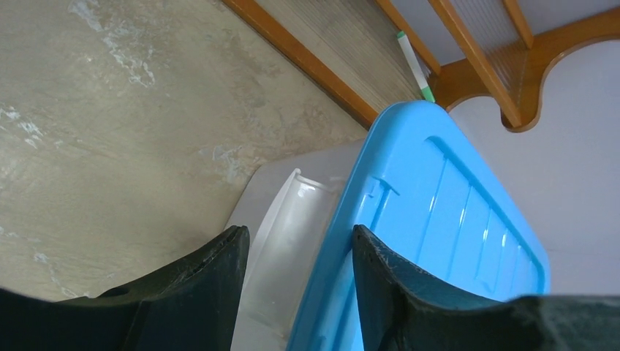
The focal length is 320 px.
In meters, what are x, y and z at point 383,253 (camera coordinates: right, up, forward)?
(0.023, -0.025, 0.104)

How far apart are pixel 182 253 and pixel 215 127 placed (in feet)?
0.385

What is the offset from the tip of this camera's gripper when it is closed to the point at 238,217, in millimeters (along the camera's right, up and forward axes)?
(-61, -11, 137)

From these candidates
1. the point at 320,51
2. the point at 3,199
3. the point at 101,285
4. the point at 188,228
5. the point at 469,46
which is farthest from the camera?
the point at 320,51

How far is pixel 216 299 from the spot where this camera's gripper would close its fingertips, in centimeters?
5.7

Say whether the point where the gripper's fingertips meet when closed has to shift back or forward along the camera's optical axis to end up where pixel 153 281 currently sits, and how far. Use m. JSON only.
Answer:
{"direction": "back", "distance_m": 0.068}

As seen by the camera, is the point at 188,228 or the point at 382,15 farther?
the point at 382,15

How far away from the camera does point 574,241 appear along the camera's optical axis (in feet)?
2.711

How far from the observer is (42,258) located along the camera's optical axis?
0.699 feet

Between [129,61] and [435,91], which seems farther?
[435,91]

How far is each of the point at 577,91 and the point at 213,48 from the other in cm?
52.8

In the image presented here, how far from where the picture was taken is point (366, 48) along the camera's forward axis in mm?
440

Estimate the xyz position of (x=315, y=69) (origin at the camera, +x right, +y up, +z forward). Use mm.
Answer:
(1, 124, 359)

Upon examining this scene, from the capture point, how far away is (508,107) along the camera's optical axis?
367 mm

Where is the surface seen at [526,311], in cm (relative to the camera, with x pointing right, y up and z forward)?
(2.3, -1.4, 3.4)

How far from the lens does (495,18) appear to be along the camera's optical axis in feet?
1.368

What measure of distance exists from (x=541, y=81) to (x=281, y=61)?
328 millimetres

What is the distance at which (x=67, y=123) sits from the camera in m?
0.223

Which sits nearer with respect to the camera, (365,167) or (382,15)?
(365,167)

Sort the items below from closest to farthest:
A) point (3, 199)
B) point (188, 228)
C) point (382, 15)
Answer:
1. point (3, 199)
2. point (188, 228)
3. point (382, 15)

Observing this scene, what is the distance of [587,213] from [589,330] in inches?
35.59

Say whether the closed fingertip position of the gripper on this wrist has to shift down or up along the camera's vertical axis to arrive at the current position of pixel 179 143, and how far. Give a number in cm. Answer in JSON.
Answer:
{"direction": "up", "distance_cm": 5.5}

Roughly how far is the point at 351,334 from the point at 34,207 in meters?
0.224

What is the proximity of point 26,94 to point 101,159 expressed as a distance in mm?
60

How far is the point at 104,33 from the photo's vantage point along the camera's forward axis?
239 millimetres

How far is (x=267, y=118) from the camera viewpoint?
0.333 metres

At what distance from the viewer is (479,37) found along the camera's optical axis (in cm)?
45.2
